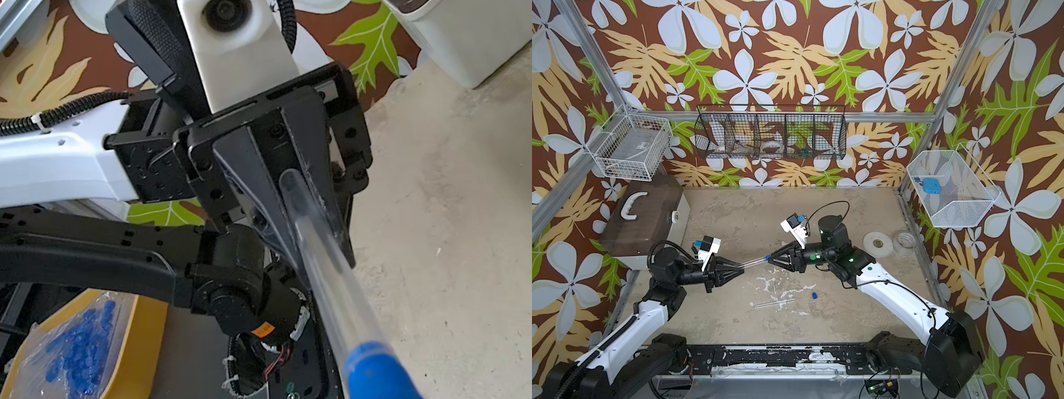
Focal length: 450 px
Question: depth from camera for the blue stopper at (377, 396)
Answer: 9.9 centimetres

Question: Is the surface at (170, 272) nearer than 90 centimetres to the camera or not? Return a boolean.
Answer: True

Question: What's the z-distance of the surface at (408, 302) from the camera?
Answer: 42.6 centimetres

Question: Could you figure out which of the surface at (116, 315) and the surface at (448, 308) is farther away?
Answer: The surface at (116, 315)

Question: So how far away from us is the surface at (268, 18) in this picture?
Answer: 18.4 centimetres

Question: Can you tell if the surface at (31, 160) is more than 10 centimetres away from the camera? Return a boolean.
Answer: True

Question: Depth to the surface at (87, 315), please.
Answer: 77.2 centimetres

